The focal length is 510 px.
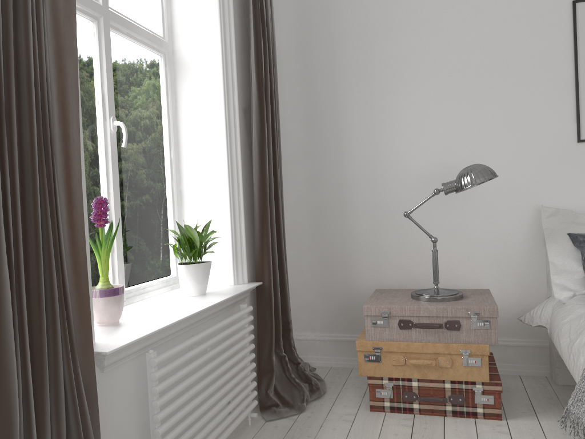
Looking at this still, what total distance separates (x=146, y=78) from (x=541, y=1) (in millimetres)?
2295

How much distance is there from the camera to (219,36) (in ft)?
8.70

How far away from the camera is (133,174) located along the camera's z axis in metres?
2.41

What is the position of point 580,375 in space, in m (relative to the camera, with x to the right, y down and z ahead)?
(1.11, 0.60, 1.95)

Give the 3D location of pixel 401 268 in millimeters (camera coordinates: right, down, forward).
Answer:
(697, 317, 3245)

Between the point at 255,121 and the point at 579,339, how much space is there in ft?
6.08

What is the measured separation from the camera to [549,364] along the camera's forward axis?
2996 mm

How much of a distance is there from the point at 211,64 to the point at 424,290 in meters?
1.66

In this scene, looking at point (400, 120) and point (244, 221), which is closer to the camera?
point (244, 221)

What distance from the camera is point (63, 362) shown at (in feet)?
4.36

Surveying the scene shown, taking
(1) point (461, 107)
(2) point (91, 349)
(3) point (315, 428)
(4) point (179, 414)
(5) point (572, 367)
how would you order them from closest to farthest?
(2) point (91, 349) → (4) point (179, 414) → (5) point (572, 367) → (3) point (315, 428) → (1) point (461, 107)

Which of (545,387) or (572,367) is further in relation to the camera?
(545,387)

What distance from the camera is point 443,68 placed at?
3.13 meters

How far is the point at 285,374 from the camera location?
2824mm

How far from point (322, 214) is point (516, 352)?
1.46 m

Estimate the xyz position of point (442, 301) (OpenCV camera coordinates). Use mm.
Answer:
(768, 420, 2594)

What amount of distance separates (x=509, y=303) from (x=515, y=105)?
3.89ft

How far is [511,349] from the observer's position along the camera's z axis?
3064 millimetres

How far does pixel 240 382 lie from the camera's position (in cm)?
240

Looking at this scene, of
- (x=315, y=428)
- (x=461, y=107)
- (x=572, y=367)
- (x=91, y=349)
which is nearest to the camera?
(x=91, y=349)

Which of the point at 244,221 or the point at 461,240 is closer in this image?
the point at 244,221

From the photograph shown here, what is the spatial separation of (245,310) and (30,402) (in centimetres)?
129

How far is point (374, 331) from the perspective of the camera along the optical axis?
8.51 ft
